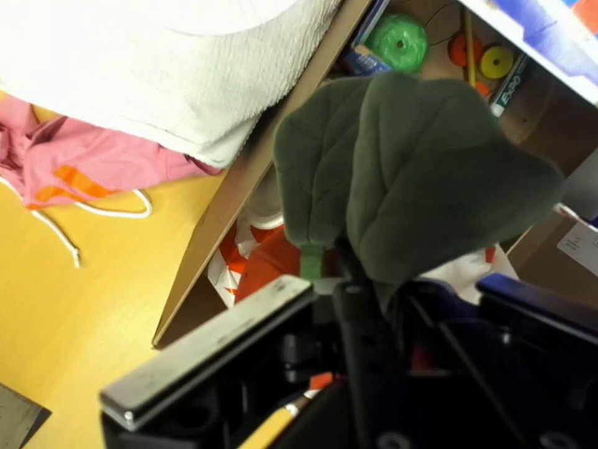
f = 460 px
- Report the depth value at the pink pouch at (76, 156).
[A] 0.36 metres
[B] 0.71 metres
[C] 0.51 metres
- C
- Let me check the distance from point (104, 366) to the pink pouch at (76, 156).
[A] 0.14 metres
[B] 0.22 metres
[C] 0.35 metres
- C
- Report the depth value at point (104, 366).
[A] 0.42 metres
[B] 0.70 metres
- B
- Point (128, 120) or point (65, 358), which one's closer?
[A] point (65, 358)
[B] point (128, 120)
- B
- distance from camera to point (93, 211)?
[A] 0.29 metres
[B] 0.42 metres
[C] 0.59 metres
- C
